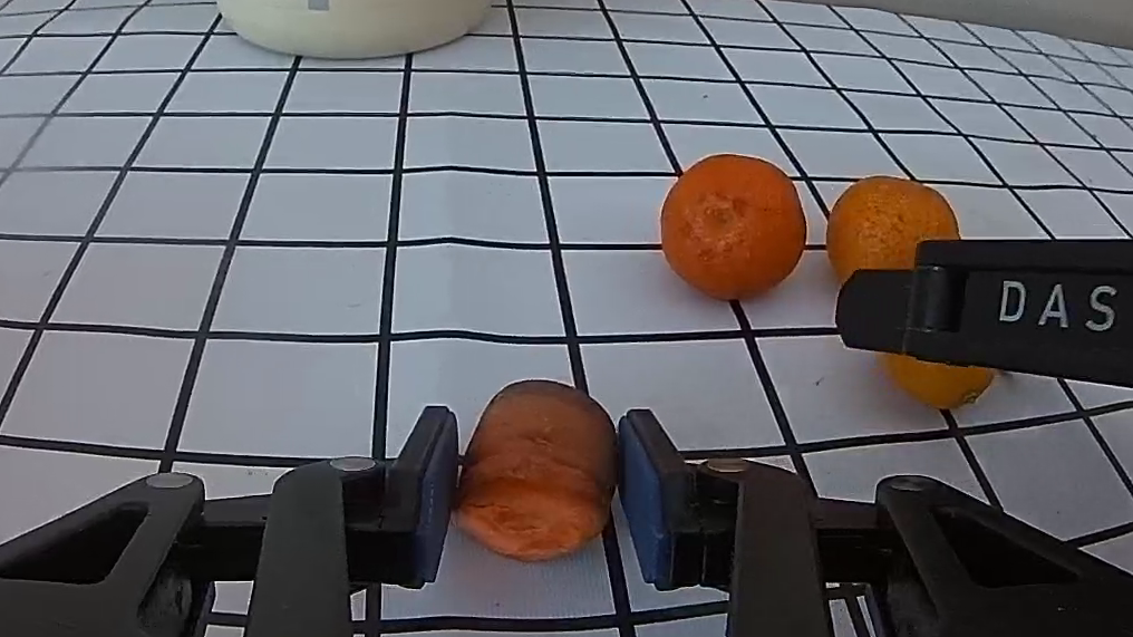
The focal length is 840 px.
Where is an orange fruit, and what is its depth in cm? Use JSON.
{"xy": [735, 220], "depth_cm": 20.8}
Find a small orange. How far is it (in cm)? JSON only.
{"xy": [883, 220], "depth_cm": 21.3}
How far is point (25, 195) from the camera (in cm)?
23.7
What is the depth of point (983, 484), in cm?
17.2
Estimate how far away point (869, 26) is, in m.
0.43
